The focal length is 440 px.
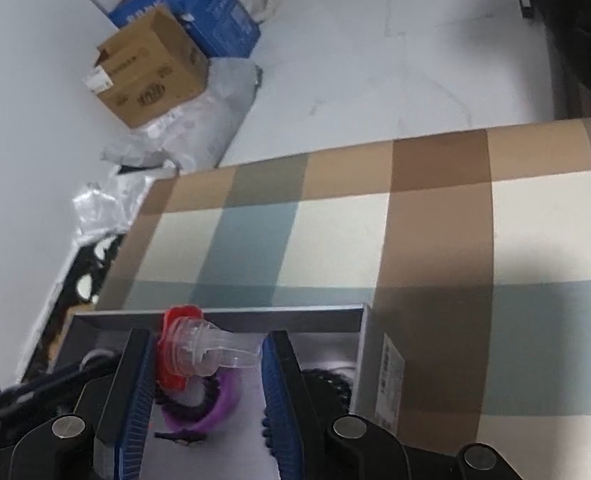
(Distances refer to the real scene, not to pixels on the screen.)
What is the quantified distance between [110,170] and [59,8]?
508mm

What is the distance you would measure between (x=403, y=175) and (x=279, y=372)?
189 mm

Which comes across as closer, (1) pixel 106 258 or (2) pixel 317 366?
(2) pixel 317 366

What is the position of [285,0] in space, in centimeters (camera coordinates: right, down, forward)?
(-0.5, -87.0, 143.5)

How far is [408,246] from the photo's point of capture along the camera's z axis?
23.3 cm

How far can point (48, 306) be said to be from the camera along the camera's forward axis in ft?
3.199

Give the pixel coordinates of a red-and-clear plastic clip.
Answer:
[199,348]

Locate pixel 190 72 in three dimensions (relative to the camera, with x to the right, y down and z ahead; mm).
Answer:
(-251, -422, 1019)

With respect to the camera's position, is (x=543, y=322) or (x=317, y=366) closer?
(x=543, y=322)

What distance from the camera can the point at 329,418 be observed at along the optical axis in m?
0.084

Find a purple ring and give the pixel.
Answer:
(224, 400)

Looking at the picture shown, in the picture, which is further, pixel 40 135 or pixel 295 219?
pixel 40 135

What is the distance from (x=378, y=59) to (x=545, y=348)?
98.0cm

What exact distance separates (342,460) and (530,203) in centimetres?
18.6

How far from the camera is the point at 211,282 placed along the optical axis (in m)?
0.285

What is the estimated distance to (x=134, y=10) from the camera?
1106mm

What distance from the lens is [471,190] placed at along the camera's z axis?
0.231 meters

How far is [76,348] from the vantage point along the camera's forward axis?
0.760 ft

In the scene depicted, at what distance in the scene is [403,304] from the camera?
217mm
